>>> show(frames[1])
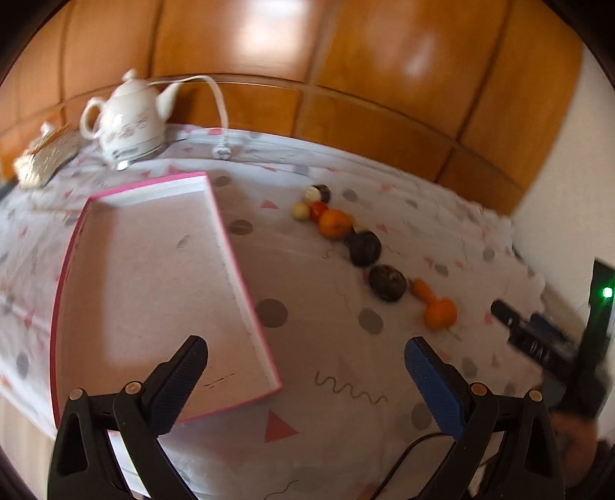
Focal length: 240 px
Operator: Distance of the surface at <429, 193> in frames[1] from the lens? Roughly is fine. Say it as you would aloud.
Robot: fifty-one centimetres
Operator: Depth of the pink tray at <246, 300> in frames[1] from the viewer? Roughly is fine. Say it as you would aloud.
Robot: eighteen centimetres
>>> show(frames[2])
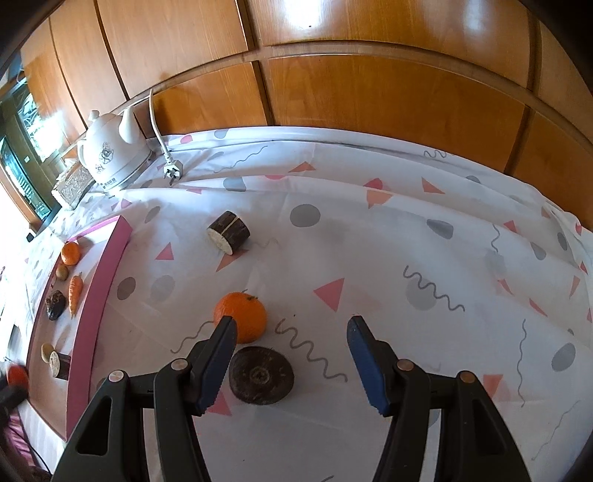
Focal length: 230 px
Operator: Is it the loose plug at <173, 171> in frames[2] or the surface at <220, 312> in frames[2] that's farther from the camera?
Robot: the loose plug at <173, 171> in frames[2]
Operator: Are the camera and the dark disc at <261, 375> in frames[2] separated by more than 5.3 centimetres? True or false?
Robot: true
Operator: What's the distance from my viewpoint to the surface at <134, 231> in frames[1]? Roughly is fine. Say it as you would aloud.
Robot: twenty-three centimetres
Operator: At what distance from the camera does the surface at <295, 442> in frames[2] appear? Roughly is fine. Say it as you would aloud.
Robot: twelve centimetres
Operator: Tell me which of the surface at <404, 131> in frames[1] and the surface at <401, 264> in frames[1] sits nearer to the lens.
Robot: the surface at <401, 264> in frames[1]
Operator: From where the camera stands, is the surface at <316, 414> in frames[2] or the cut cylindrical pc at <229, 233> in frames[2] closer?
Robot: the surface at <316, 414> in frames[2]
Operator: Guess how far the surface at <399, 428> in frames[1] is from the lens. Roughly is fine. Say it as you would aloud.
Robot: sixteen centimetres
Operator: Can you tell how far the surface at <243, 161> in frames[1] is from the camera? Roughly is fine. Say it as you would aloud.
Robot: thirty-nine centimetres
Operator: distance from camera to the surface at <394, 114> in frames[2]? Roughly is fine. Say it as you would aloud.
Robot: twenty-three centimetres
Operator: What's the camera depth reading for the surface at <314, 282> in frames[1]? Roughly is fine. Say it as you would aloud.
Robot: twenty-five centimetres
